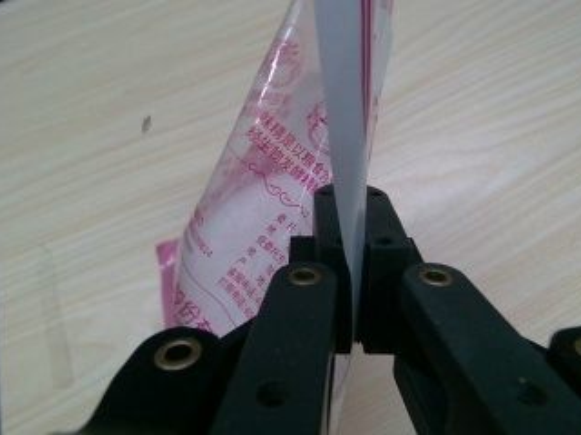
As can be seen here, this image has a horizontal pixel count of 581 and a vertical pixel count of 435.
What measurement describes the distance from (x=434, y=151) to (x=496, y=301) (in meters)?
0.099

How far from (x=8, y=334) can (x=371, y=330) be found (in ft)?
0.728

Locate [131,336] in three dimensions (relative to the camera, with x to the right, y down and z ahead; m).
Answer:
(-0.083, 0.062, 0.213)

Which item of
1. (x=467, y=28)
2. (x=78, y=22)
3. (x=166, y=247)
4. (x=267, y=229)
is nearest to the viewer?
(x=267, y=229)

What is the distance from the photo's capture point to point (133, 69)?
0.315 metres

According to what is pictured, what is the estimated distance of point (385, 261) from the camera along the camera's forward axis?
81mm

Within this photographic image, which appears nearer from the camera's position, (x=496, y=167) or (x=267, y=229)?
(x=267, y=229)

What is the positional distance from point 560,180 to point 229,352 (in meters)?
0.234

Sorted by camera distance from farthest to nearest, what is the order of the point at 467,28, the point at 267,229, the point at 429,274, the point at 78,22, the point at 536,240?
the point at 78,22 → the point at 467,28 → the point at 536,240 → the point at 267,229 → the point at 429,274

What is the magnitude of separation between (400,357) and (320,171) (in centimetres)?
7.5

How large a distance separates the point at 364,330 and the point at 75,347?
18.7 cm

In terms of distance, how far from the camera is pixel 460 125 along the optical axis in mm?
248

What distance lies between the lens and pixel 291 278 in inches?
3.01

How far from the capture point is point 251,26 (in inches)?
12.71

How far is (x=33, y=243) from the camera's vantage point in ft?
0.818

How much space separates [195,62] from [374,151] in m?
0.161

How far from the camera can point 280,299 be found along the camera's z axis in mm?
70

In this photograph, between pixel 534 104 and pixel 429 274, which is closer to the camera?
pixel 429 274

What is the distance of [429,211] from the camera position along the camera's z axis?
22.3cm

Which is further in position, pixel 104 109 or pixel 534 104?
pixel 104 109

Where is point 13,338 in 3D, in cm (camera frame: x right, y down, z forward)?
(-14.8, 6.5, 22.2)

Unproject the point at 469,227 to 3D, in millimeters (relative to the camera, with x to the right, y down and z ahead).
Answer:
(101, 6, 215)

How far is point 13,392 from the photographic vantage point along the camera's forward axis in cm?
20.8
